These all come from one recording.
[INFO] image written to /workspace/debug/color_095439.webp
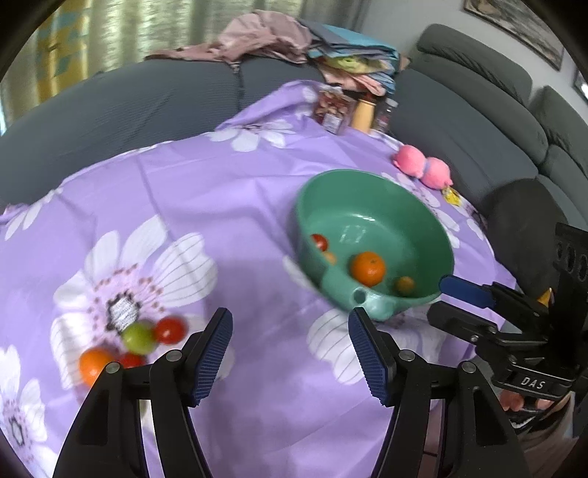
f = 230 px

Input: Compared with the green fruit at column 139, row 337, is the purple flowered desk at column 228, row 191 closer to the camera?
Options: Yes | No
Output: No
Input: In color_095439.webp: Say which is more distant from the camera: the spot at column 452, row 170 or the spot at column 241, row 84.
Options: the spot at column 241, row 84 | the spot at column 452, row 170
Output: the spot at column 452, row 170
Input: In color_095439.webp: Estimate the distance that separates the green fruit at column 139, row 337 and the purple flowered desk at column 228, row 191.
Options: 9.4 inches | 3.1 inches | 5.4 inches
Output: 9.4 inches
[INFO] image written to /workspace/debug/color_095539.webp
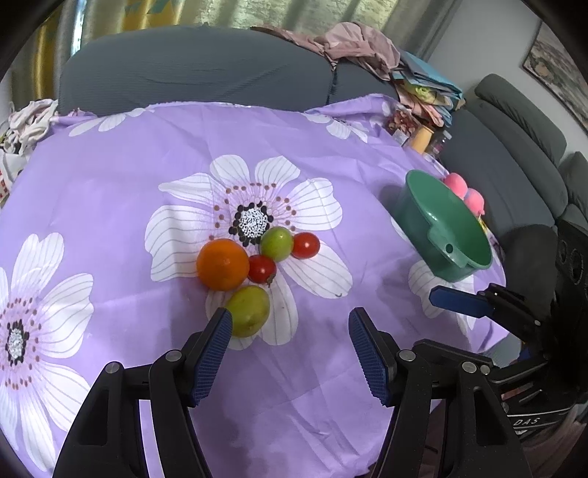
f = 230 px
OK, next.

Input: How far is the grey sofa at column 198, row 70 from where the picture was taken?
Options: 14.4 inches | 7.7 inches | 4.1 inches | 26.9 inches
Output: 14.4 inches
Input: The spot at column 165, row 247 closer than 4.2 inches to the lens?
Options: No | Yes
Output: No
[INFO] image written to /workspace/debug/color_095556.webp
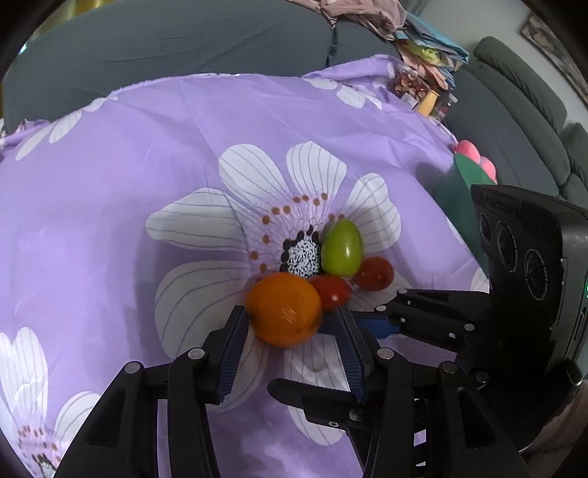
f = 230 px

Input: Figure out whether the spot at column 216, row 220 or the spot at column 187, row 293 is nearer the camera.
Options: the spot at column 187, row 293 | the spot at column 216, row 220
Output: the spot at column 187, row 293
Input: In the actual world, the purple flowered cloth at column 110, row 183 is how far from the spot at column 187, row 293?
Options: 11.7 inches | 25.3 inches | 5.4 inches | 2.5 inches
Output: 5.4 inches
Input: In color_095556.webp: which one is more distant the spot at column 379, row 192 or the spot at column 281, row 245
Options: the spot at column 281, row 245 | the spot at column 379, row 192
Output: the spot at column 379, row 192
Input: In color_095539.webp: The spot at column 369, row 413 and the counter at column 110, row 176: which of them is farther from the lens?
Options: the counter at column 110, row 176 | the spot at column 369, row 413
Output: the counter at column 110, row 176
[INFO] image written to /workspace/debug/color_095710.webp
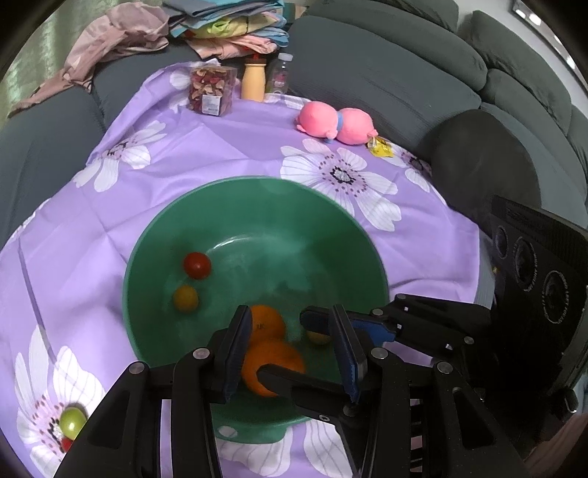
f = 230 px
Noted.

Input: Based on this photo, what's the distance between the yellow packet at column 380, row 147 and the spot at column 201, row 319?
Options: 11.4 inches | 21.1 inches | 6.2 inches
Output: 21.1 inches
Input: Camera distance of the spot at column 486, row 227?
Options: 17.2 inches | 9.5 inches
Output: 17.2 inches
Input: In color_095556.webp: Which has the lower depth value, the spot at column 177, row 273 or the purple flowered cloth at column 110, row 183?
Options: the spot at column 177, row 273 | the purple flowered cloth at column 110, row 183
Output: the spot at column 177, row 273
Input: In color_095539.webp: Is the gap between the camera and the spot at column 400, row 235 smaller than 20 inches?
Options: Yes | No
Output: Yes
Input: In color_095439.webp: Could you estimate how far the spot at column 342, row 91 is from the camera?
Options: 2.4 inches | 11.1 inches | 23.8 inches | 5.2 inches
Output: 23.8 inches
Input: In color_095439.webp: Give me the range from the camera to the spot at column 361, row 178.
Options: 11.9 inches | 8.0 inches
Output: 11.9 inches
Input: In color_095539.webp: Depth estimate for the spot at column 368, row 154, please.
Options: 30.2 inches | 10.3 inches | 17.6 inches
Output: 17.6 inches
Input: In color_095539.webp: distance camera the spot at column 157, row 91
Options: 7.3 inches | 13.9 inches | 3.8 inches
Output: 13.9 inches
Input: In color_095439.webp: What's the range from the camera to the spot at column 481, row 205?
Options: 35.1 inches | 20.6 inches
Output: 20.6 inches
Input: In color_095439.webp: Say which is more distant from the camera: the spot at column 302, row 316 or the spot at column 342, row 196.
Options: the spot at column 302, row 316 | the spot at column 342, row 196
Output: the spot at column 342, row 196
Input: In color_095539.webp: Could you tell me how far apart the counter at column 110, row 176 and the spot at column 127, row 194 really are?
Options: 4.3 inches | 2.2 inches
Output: 2.2 inches
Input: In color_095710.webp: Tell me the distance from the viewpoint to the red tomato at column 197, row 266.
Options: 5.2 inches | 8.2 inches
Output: 8.2 inches
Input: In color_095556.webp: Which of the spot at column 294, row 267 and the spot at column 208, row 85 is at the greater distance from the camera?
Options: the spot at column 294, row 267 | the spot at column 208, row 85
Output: the spot at column 208, row 85
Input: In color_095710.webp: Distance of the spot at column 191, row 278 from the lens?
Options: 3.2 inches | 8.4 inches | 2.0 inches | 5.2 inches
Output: 8.4 inches
